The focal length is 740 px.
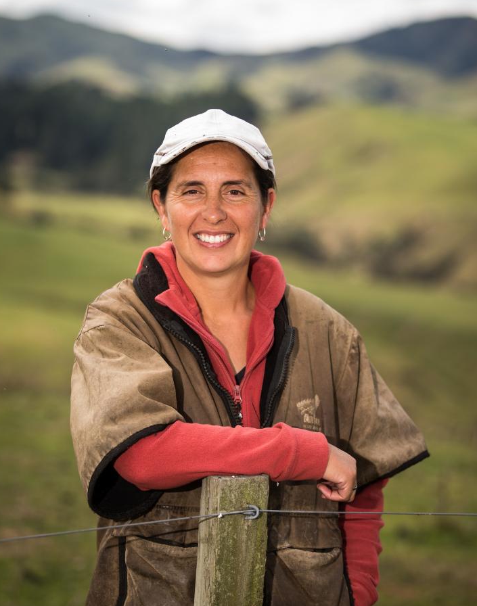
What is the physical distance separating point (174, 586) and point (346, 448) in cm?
81

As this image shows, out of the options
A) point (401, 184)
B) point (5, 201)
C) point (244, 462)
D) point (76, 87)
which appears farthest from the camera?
point (76, 87)

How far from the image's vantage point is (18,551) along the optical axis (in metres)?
8.94

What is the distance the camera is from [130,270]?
3640 cm

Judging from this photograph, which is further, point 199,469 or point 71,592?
point 71,592

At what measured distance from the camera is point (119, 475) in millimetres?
2342

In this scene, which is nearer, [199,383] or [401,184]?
[199,383]

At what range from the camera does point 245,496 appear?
2082 millimetres

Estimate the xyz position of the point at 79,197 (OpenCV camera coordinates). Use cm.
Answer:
(-1251, -828, 5868)

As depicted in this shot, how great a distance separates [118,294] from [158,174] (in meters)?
0.48

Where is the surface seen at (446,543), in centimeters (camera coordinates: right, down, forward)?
(291, 337, 1043)

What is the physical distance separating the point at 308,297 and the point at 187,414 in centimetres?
72

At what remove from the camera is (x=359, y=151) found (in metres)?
77.2

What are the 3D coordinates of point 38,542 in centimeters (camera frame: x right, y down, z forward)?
(-261, 313, 973)

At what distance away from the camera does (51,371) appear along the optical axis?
836 inches

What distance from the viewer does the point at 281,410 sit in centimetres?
254

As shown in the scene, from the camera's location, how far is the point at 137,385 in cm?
221

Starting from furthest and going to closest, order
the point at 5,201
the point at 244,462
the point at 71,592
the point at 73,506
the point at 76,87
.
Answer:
the point at 76,87 > the point at 5,201 > the point at 73,506 > the point at 71,592 > the point at 244,462

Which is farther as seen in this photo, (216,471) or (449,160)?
(449,160)

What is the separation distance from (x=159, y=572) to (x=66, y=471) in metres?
10.8

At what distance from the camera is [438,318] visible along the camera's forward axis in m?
34.7

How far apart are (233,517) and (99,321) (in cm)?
77

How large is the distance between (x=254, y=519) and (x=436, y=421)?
22.0m
